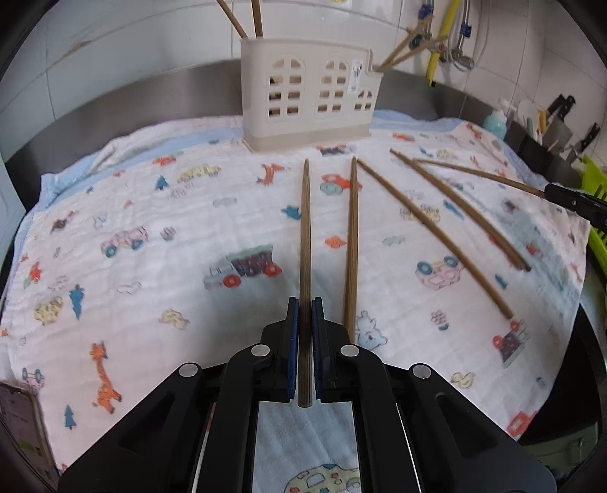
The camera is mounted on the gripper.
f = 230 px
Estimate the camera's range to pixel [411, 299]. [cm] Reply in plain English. The distance from the camera to pixel [411, 299] is 15.0 cm.
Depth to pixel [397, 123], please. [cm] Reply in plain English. Measured from the camera, pixel [397, 123] is 40.8 cm away.
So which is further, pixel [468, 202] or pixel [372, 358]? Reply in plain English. Of pixel [468, 202] and pixel [372, 358], the more remote from the camera is pixel [468, 202].
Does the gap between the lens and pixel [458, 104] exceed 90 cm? No
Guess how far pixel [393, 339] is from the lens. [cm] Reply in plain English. The depth of pixel [393, 339] is 13.1 cm.
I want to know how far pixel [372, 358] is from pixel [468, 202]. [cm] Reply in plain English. distance from pixel [372, 358] to pixel [468, 202] is roughly 26.9 cm
